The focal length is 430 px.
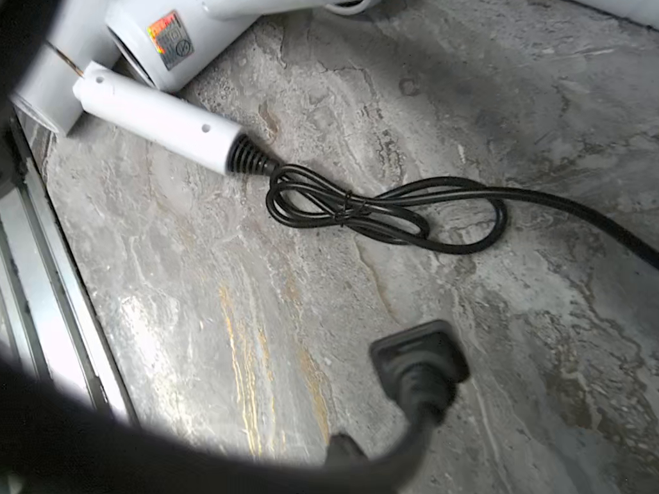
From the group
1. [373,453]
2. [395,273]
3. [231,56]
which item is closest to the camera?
[373,453]

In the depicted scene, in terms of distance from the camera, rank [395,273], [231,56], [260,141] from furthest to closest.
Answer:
[231,56] > [260,141] > [395,273]

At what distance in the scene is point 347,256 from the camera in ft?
0.876

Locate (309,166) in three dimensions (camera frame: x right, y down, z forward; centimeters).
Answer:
(-1.5, -4.9, 28.6)

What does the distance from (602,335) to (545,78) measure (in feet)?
0.458

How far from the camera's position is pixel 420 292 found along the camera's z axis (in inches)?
10.25

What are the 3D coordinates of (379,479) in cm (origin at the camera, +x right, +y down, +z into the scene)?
(0.8, 3.9, 8.7)

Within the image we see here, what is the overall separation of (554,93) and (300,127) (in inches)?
5.77

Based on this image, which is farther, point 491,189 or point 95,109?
point 95,109

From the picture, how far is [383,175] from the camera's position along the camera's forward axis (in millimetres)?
281

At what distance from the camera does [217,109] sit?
301 mm

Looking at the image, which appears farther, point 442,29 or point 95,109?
point 442,29

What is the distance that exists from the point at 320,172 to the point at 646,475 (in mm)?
197

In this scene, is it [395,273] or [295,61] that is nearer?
[395,273]

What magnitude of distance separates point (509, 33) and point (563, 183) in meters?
0.099

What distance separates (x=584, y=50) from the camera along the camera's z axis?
0.301 meters

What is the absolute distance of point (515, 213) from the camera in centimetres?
27.2

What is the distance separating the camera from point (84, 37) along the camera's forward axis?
26.9 cm

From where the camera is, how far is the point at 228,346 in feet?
0.828

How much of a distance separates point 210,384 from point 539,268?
184mm

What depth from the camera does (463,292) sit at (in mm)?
260

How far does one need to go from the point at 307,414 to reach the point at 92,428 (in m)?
0.203

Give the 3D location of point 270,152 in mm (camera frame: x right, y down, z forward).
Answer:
(-41, -60, 289)
